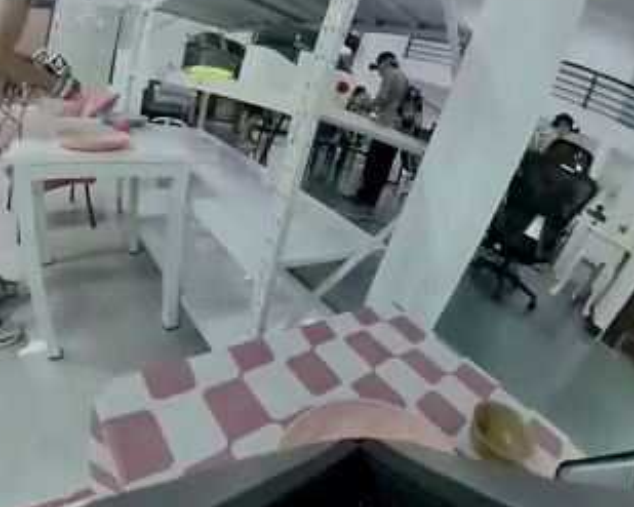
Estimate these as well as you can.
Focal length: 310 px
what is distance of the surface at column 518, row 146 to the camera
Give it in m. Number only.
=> 0.845
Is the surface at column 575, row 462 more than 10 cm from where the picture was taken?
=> Yes
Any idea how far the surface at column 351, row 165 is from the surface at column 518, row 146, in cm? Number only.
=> 375.3
